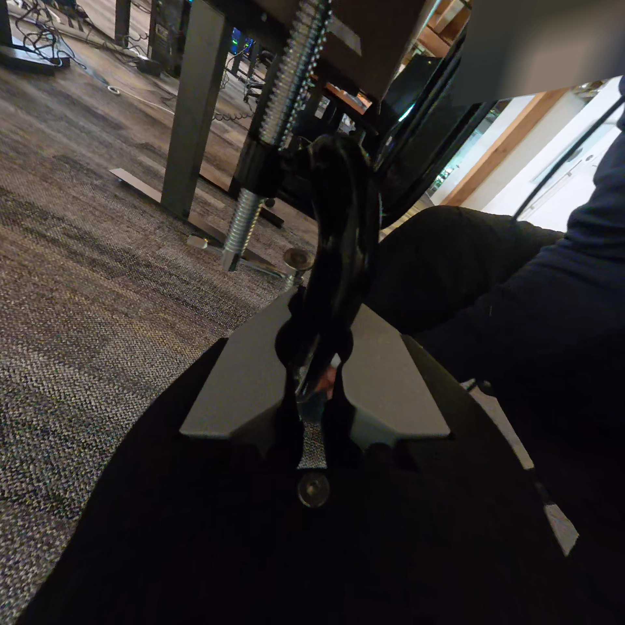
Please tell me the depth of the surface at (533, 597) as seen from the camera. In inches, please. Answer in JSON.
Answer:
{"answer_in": 1.5}
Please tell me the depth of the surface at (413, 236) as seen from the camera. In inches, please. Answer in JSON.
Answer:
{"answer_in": 18.6}
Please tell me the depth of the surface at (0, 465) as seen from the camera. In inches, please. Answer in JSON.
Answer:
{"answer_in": 16.4}
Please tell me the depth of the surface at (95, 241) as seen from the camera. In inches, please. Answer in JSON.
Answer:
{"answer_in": 30.9}
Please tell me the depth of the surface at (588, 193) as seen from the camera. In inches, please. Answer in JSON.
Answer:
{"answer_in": 116.4}
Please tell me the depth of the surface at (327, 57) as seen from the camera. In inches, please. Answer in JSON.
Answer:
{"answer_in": 20.9}
